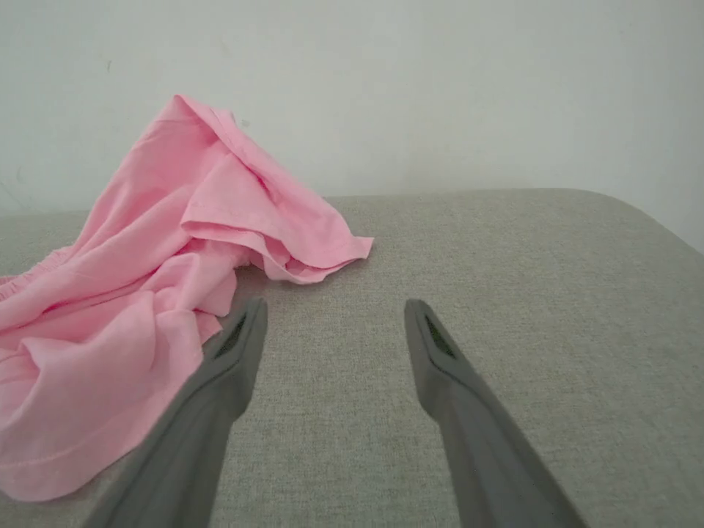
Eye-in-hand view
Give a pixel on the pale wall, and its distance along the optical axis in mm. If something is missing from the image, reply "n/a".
<456, 89>, 460 mm

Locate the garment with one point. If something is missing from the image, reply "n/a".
<112, 293>

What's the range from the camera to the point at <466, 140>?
503 mm

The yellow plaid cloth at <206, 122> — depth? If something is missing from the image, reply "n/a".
n/a

